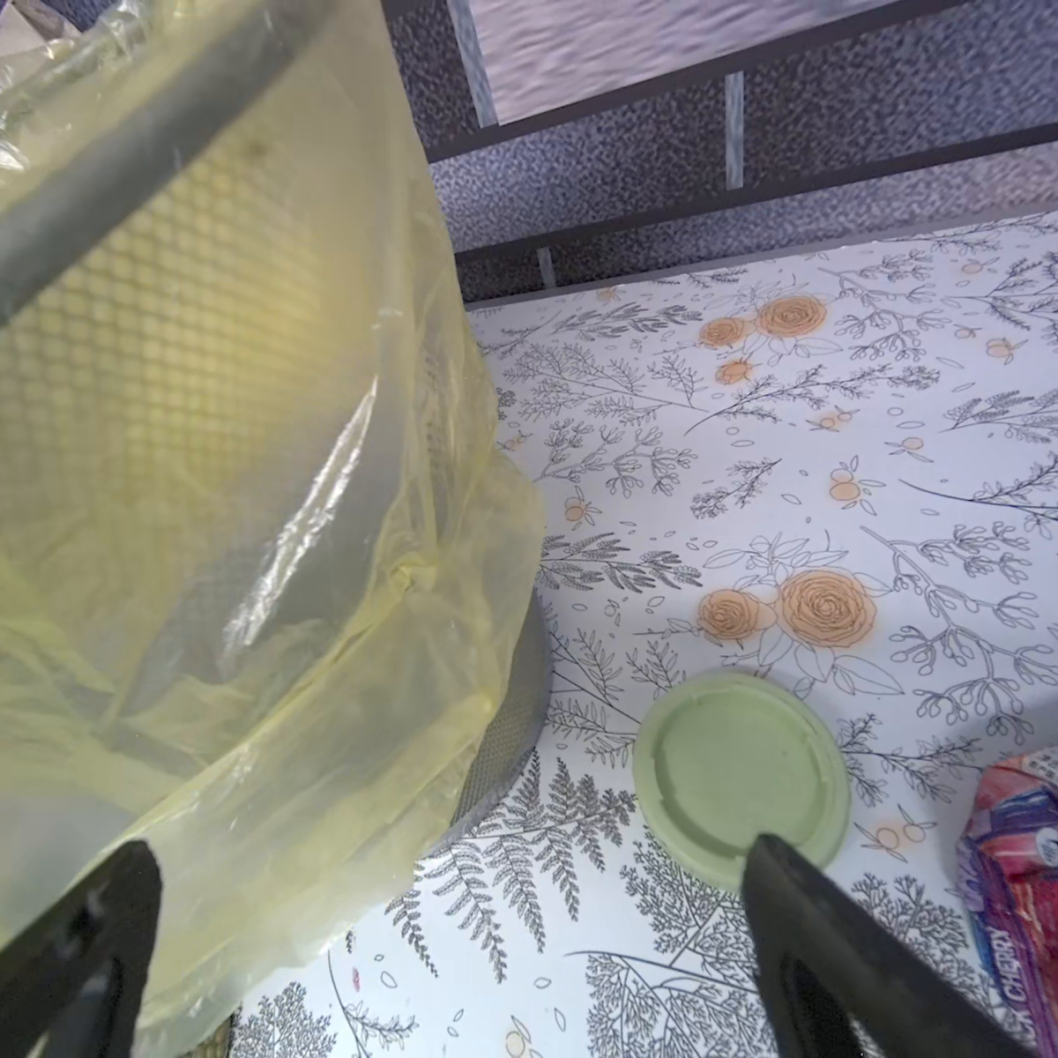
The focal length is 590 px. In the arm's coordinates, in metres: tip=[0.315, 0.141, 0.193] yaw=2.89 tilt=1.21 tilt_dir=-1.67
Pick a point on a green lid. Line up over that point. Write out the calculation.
Green lid: pixel (742, 766)
Where the gripper would land: (620, 997)
Gap right in the image ≈ 0.064 m
Gap up in the image ≈ 0.069 m
Image right, in the arm's axes = (cos(yaw), sin(yaw)) = (cos(2.89), sin(2.89)) = (-0.969, 0.249)
Image up, in the arm's axes = (-sin(yaw), cos(yaw)) = (-0.249, -0.969)
Move = gap right × image right + gap up × image up = 0.064 × (-0.969, 0.249) + 0.069 × (-0.249, -0.969) = (-0.079, -0.051) m
New position = tip + move = (0.315, 0.141) + (-0.079, -0.051) = (0.236, 0.090) m
Distance to move = √((-0.079)² + (-0.051)²) = 0.094 m
Already lined up (within 0.02 m)? 0.094 ≥ 0.02, so no
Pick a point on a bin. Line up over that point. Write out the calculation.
Bin: pixel (138, 319)
Where the gripper would land: (620, 997)
Gap right in the image ≈ -0.020 m
Gap up in the image ≈ 0.052 m
Image right, in the arm's axes = (cos(yaw), sin(yaw)) = (cos(2.89), sin(2.89)) = (-0.969, 0.249)
Image up, in the arm's axes = (-sin(yaw), cos(yaw)) = (-0.249, -0.969)
Move = gap right × image right + gap up × image up = -0.020 × (-0.969, 0.249) + 0.052 × (-0.249, -0.969) = (0.006, -0.055) m
New position = tip + move = (0.315, 0.141) + (0.006, -0.055) = (0.321, 0.086) m
Distance to move = √(0.006² + (-0.055)²) = 0.055 m
Already lined up (within 0.02 m)? 0.055 ≥ 0.02, so no
